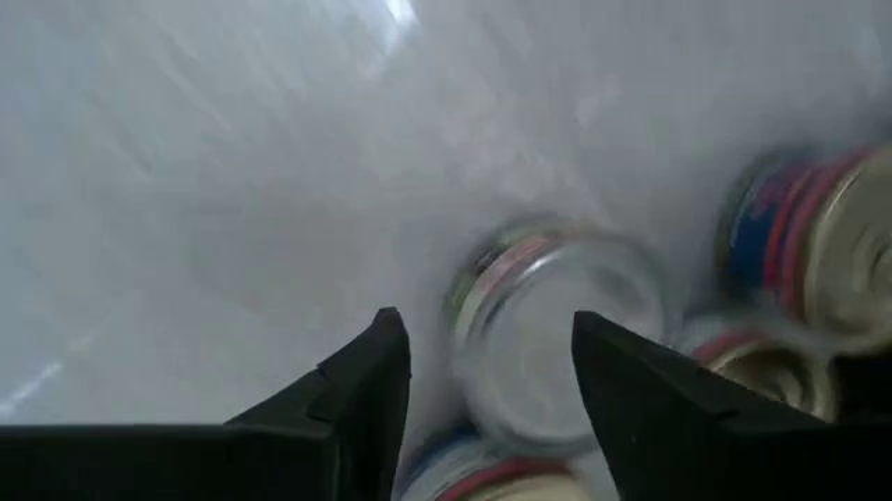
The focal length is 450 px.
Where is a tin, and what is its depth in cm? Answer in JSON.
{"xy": [527, 418], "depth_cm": 16.3}
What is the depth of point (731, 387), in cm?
6.8
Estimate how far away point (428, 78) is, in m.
0.152
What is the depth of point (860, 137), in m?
0.214
